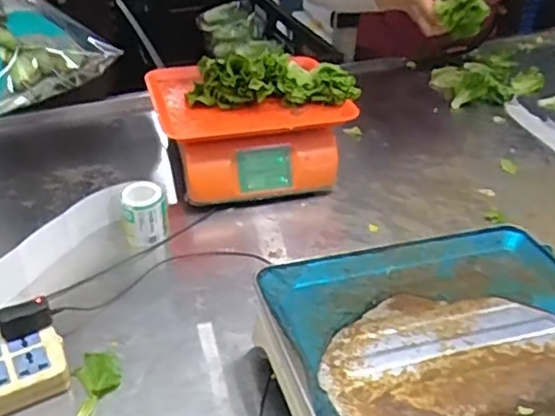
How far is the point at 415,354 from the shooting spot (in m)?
0.59

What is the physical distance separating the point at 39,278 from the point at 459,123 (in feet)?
2.56

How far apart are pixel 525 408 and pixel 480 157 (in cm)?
59.2

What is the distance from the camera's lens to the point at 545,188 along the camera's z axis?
989 mm

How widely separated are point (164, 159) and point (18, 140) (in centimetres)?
27.8

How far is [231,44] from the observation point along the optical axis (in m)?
1.56

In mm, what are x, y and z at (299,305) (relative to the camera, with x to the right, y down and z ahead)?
(22, 99, 631)

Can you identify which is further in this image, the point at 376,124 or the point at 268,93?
the point at 376,124

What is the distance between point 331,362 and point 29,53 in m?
0.60

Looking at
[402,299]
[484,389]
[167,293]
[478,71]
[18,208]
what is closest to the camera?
[484,389]

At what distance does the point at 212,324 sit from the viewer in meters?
0.73

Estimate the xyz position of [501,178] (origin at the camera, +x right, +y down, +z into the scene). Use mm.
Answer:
(356, -48, 1010)

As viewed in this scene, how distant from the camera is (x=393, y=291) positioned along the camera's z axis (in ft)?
2.14

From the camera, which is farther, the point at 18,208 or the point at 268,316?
the point at 18,208

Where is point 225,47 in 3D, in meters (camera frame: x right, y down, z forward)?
(-0.132, -0.410, 1.574)

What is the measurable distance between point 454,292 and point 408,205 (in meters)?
0.30

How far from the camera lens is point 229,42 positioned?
1560 millimetres

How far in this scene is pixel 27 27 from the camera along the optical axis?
0.86 meters

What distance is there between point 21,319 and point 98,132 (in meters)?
0.51

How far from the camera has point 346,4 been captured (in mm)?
1205

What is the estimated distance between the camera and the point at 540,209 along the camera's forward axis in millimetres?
946

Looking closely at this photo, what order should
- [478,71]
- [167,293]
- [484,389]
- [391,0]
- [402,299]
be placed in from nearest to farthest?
1. [484,389]
2. [402,299]
3. [167,293]
4. [391,0]
5. [478,71]

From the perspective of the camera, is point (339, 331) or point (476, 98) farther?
point (476, 98)
